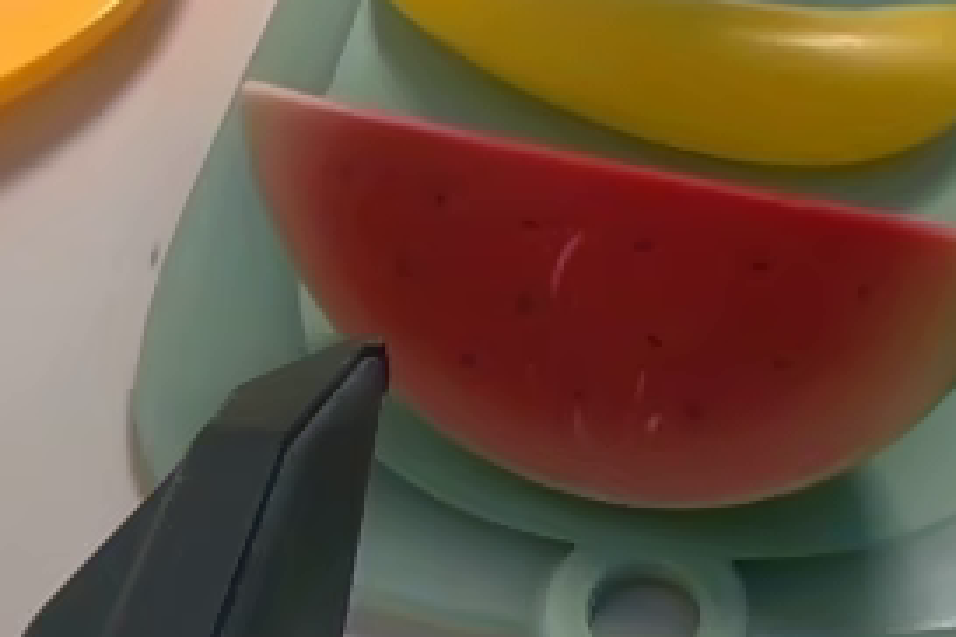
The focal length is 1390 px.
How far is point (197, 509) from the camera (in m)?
0.094
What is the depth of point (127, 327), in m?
0.286
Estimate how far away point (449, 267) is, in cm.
21.9
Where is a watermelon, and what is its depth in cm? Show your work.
Pixel: (639, 334)
Endpoints: (300, 265), (941, 396)
Size in pixels = √((941 - 300)² + (396 - 265)²) = 654 px
Physical size ≈ 10.6 cm
Distance = focal length × physical size / size in pixels = 1390 × 10.6 / 654 = 22.5 cm
